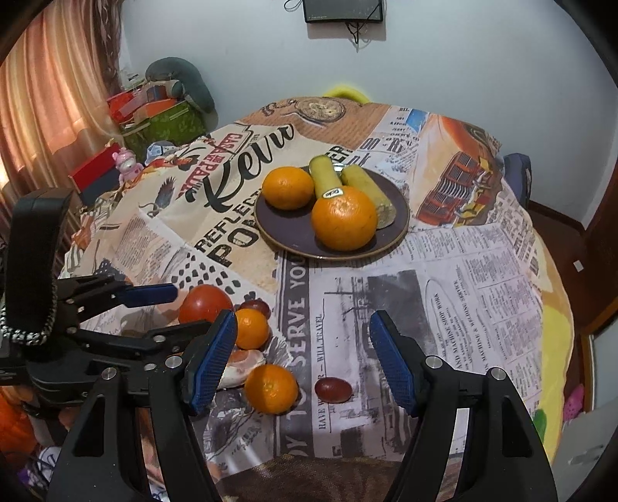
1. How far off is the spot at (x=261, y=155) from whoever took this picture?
400 millimeters.
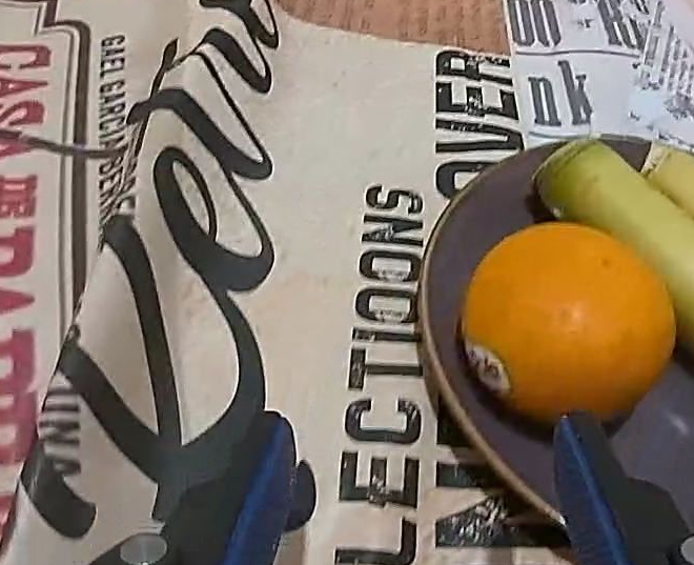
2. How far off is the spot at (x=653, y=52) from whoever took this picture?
334 millimeters.
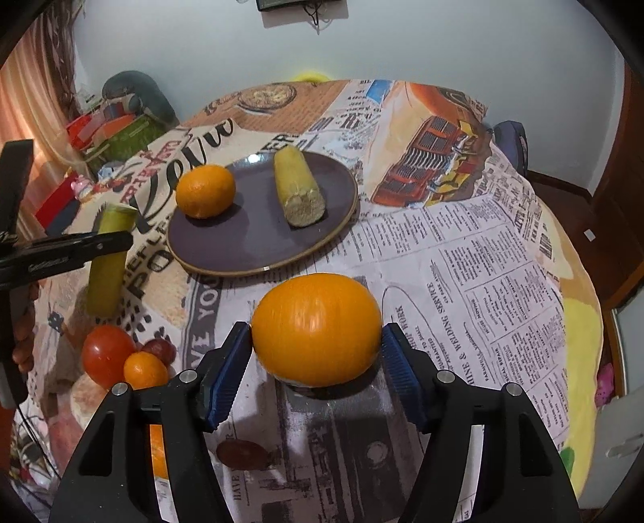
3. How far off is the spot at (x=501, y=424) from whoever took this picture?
50 millimeters.
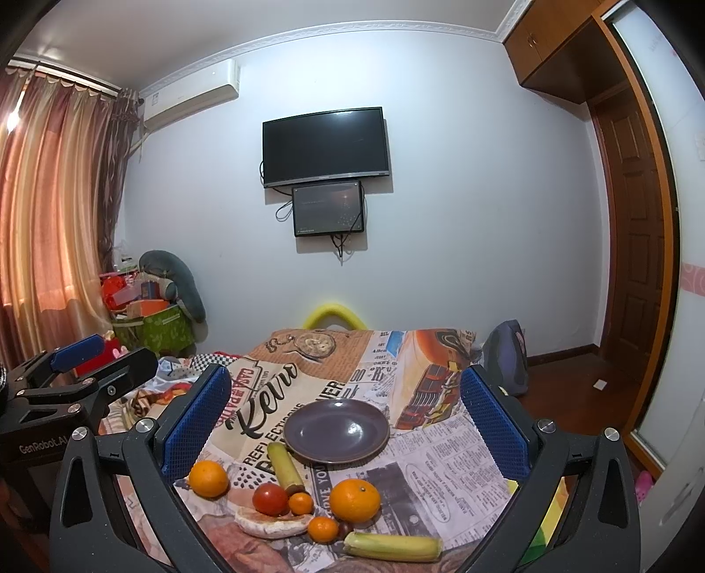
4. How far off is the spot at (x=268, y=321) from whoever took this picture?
1658 millimeters.
